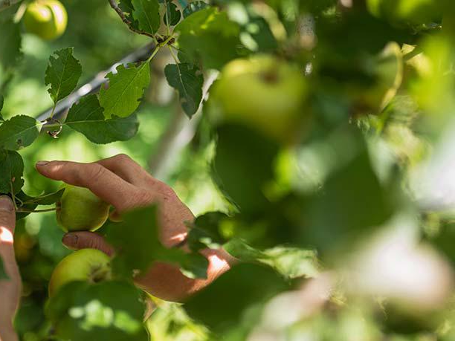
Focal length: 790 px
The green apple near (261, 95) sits 60 cm from the camera.
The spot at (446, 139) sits 55 cm from the camera.
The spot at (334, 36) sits 59 cm from the camera.
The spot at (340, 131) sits 55 cm from the camera.
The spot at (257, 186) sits 57 cm from the camera.
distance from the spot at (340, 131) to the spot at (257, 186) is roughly 7 cm
